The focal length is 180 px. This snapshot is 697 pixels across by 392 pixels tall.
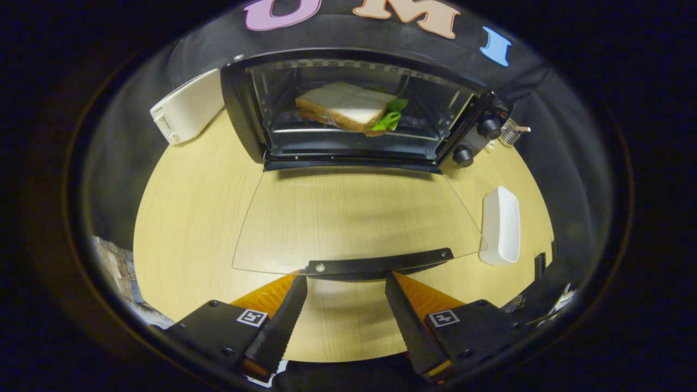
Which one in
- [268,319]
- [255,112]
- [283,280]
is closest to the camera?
[268,319]

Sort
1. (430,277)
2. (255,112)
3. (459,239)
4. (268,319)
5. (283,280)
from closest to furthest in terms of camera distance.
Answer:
(268,319) < (283,280) < (255,112) < (430,277) < (459,239)

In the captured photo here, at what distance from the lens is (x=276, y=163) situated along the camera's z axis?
0.22 metres

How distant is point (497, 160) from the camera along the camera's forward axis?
1.171 ft

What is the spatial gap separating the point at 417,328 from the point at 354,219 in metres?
0.17

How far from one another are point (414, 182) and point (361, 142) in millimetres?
109

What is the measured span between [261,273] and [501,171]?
55.3cm

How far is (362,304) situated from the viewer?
0.17m

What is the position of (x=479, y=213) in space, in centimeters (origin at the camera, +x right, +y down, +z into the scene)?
(22.2, 2.1, 25.6)

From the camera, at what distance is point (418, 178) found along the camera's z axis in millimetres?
277

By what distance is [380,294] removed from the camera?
18.1cm

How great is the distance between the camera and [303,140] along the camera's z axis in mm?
232

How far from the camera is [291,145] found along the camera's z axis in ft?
0.75

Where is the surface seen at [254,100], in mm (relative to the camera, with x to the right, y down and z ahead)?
(-103, -124, 135)

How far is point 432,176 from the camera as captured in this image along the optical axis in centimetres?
28.4

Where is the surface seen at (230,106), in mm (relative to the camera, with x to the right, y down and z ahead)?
(-130, -118, 127)

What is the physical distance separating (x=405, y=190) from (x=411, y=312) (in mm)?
210

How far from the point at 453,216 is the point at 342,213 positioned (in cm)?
17.1

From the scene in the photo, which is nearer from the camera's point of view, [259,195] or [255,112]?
[255,112]

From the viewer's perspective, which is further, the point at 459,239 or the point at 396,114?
the point at 459,239

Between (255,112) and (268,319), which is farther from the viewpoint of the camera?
(255,112)

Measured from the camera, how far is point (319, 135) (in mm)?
241

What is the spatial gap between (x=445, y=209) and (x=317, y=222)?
19.3 cm
